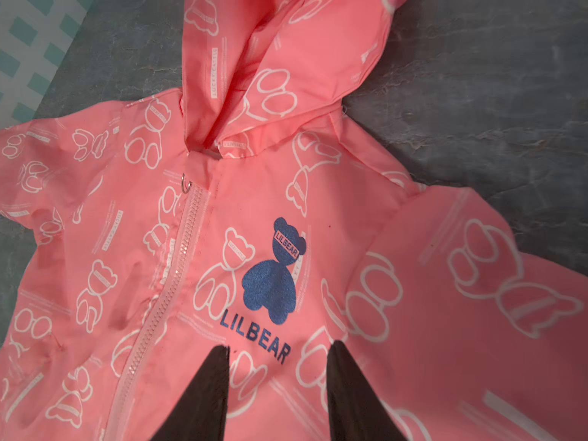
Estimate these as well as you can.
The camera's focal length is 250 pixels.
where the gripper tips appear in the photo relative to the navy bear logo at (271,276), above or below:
below
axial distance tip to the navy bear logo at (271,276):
0.095 m
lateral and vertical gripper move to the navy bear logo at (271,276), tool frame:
0.004 m to the left / 0.034 m down
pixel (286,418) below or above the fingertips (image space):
below
